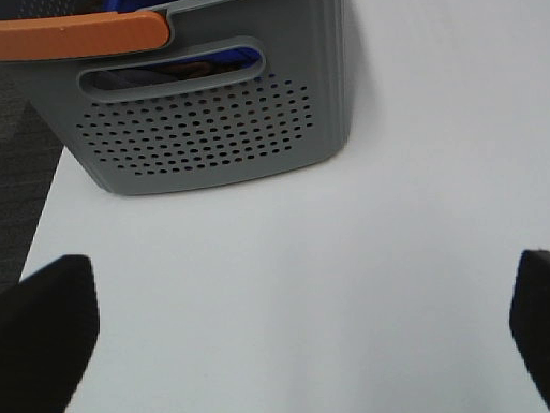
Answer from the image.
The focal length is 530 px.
Prompt: How much must you move, and which ways, to put your fingers on the orange handle near x=64, y=32? Tell me briefly.
Response: You'd move 134 millimeters to the left, 28 millimeters up and 210 millimeters forward.

Prompt: How far away from the fingertips is the grey perforated basket near x=221, y=121? Tell me briefly.
Response: That's about 280 millimeters.

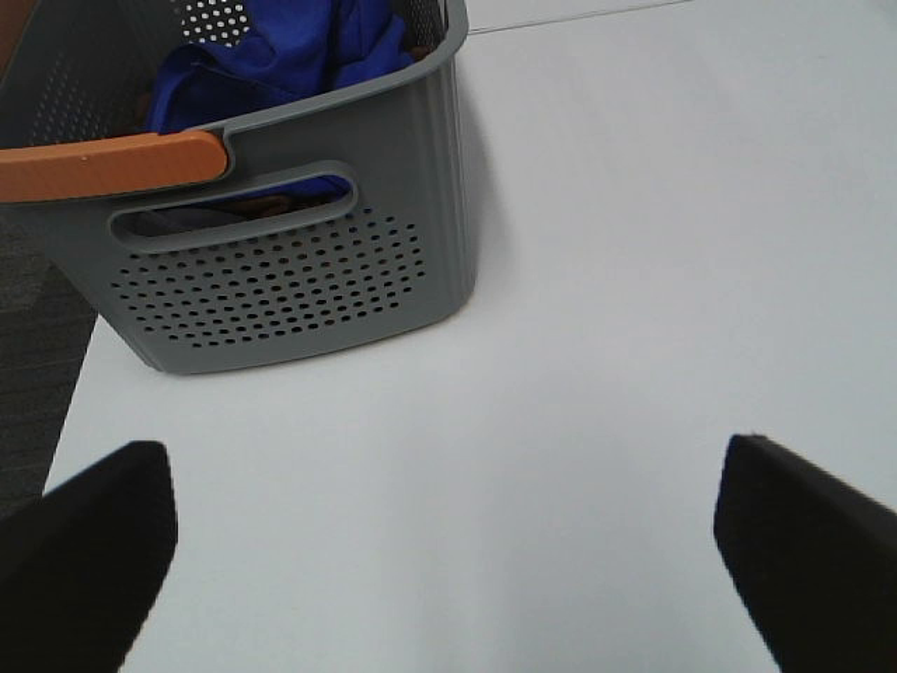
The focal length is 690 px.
Prompt: How much must you move, and which ways, to put your fingers on the orange handle near x=114, y=164? Tell me briefly.
Response: You'd move 141 millimeters to the left, 22 millimeters up and 206 millimeters forward.

